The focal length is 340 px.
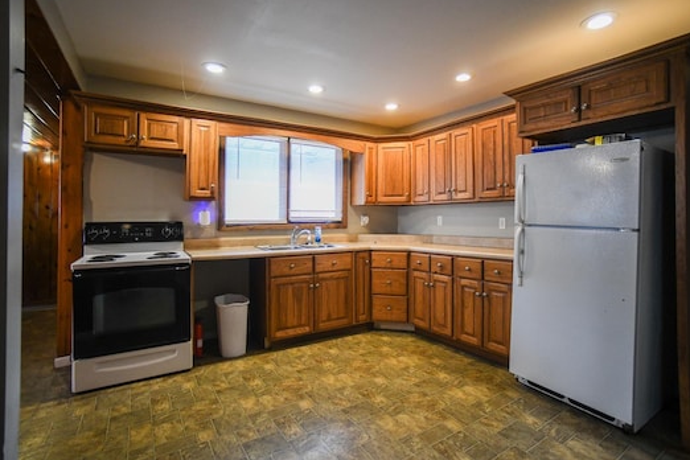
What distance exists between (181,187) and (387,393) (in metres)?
2.65

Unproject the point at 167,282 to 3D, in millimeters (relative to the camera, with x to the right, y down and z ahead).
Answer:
(-1422, 409, 2790)

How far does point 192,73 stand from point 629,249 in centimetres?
349

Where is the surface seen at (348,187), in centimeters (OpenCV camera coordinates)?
(4, -57, 443)

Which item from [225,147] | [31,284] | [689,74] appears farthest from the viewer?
[31,284]

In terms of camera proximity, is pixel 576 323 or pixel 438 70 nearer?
pixel 576 323

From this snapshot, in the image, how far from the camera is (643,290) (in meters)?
1.98

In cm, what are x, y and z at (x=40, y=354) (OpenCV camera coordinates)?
(-280, 114, 325)

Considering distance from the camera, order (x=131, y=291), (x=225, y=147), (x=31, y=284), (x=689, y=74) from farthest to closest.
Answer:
(x=31, y=284) → (x=225, y=147) → (x=131, y=291) → (x=689, y=74)

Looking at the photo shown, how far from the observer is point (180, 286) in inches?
112

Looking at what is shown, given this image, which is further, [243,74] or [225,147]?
[225,147]

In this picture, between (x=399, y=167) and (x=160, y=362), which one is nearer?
(x=160, y=362)

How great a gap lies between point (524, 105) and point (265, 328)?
2.95m

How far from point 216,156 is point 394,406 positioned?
2.64 meters

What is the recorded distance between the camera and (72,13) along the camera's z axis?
211 cm

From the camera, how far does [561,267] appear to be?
228 centimetres

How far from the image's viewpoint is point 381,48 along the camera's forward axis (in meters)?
2.49

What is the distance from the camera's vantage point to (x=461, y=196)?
3537 mm

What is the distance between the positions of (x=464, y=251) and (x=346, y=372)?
5.00 ft

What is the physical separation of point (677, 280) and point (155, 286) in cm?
347

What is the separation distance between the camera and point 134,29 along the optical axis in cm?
228

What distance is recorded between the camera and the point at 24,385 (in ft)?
8.62

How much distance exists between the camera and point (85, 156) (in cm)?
303
